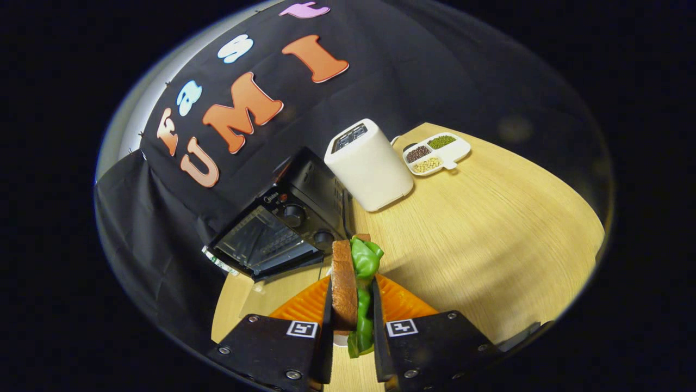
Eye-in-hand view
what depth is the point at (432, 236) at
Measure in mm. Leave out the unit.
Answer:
259
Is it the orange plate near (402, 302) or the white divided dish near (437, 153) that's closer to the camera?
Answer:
orange plate
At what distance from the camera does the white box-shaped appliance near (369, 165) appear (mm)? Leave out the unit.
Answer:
303
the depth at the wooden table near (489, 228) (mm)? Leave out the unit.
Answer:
203
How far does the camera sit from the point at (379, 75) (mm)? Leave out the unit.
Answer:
479
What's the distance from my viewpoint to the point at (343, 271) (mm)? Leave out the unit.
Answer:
117
